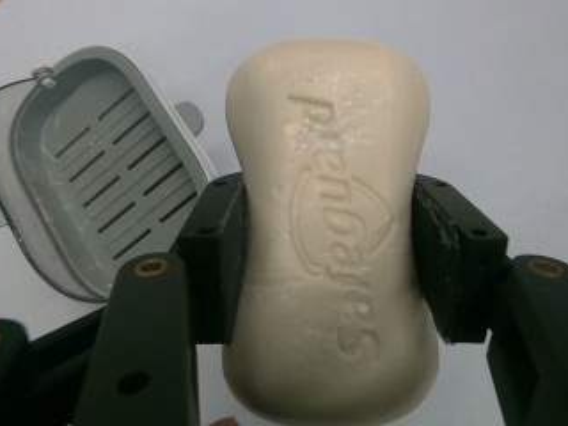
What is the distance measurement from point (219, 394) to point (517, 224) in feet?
0.63

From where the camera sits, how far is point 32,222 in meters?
0.19

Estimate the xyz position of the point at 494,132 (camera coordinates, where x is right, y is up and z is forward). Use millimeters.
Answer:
(130, 50, 231)

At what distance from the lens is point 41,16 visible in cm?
25.7

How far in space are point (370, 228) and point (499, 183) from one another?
18.4cm

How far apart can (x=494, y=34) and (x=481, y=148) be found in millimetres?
80

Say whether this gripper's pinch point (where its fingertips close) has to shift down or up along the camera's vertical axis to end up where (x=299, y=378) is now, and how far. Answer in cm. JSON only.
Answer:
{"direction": "down", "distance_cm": 3.8}

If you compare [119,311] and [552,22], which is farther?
[552,22]

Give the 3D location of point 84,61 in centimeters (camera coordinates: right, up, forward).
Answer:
(-9.8, 7.5, 19.4)

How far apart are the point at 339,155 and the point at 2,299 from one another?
0.740ft

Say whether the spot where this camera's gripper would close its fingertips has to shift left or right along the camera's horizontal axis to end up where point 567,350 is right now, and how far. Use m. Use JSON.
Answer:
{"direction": "right", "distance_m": 0.028}

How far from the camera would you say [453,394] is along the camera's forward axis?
0.650 feet

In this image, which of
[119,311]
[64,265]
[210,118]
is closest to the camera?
[119,311]

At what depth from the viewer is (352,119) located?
0.258ft

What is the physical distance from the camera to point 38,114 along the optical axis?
204 mm

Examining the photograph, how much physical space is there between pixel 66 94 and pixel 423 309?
0.21 m

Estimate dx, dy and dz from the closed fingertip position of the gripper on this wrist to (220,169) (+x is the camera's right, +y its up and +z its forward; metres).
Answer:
(-0.047, 0.021, 0.122)

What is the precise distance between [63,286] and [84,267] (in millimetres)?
13

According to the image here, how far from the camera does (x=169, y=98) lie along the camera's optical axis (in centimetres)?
24.1

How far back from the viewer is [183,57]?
0.25 metres

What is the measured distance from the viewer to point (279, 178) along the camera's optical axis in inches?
3.15

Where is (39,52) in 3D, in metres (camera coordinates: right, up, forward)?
(-0.155, 0.103, 0.252)

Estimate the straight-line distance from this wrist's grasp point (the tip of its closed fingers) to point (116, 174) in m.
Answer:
0.13

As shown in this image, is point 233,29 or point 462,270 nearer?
point 462,270

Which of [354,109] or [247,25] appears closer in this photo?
[354,109]

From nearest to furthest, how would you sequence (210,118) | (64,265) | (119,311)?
(119,311)
(64,265)
(210,118)

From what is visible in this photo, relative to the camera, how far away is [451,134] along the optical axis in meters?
0.23
